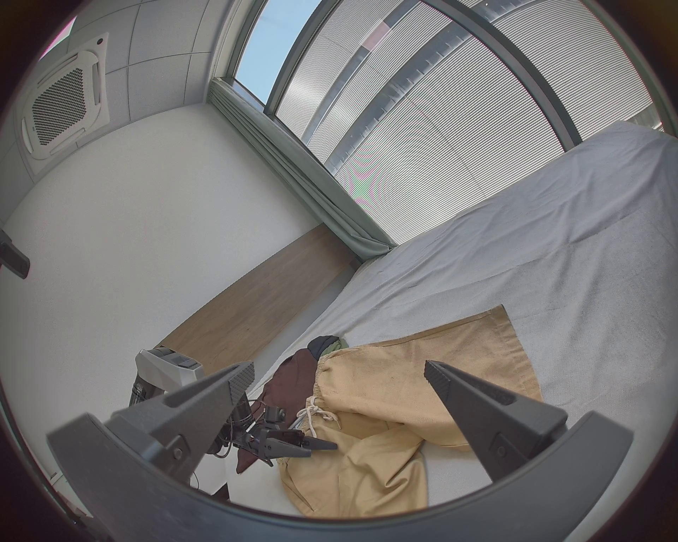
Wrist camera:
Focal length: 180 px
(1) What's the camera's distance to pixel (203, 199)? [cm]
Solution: It's 105.0 centimeters away.
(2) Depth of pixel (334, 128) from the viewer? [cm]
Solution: Close to 109.3 centimeters.
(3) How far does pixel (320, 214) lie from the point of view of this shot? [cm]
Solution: The depth is 134.8 centimeters.
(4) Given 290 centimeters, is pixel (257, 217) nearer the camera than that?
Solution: Yes
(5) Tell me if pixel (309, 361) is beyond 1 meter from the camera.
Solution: No
